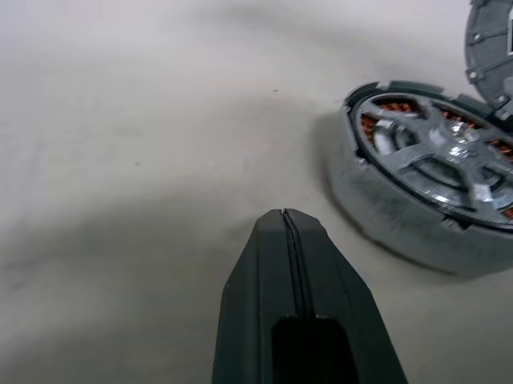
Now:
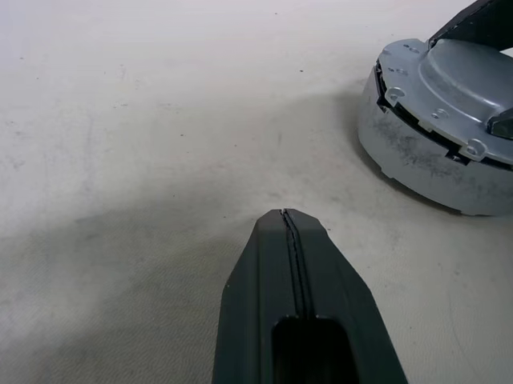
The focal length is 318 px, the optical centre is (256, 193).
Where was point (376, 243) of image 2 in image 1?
hidden
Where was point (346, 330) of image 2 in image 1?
on the gripper
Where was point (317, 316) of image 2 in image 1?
on the gripper
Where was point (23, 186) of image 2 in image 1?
out of view
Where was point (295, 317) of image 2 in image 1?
on the gripper
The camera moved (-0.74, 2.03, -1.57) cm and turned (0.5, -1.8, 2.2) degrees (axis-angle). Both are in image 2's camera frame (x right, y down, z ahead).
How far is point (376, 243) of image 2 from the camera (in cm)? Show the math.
Same point in image 1: hidden, so can't triangulate
Depth by eye ≈ 10.9 cm
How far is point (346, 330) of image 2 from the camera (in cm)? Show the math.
Same point in image 1: it moves with the camera, so can't triangulate
Depth by eye ≈ 5.6 cm
